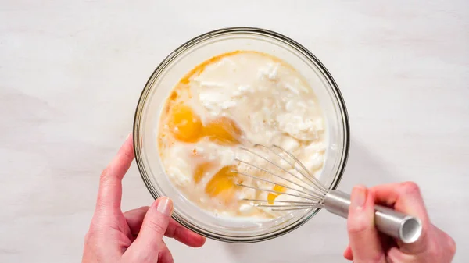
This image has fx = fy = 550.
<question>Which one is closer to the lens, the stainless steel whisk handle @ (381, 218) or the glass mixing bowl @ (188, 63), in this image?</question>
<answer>Out of the stainless steel whisk handle @ (381, 218) and the glass mixing bowl @ (188, 63), closest to the camera is the stainless steel whisk handle.</answer>
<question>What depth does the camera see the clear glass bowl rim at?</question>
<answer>The clear glass bowl rim is at a depth of 59.1 cm.</answer>
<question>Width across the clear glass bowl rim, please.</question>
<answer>The clear glass bowl rim is approximately 22.6 cm in width.</answer>
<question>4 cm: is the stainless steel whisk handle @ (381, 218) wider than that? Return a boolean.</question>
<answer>False</answer>
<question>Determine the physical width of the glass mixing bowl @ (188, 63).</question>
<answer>The glass mixing bowl @ (188, 63) is roughly 22.9 cm across.</answer>
